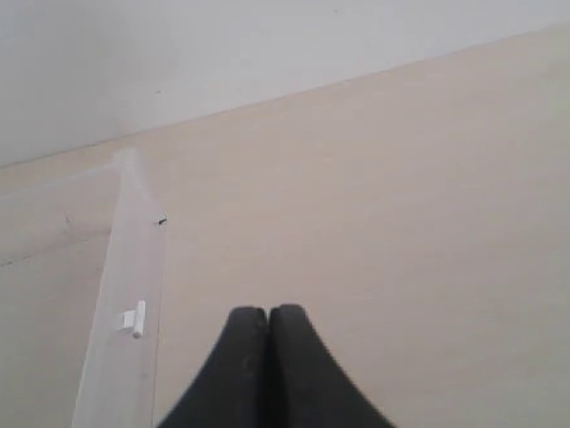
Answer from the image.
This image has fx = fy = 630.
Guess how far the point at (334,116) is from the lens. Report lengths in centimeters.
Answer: about 62.7 centimeters
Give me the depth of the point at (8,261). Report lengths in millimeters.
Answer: about 534 millimeters
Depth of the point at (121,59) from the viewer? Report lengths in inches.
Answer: about 25.8 inches
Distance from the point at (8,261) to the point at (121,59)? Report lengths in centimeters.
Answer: about 24.4 centimeters
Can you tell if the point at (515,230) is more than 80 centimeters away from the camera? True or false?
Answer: false
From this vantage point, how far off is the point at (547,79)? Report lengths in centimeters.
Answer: about 58.5 centimeters
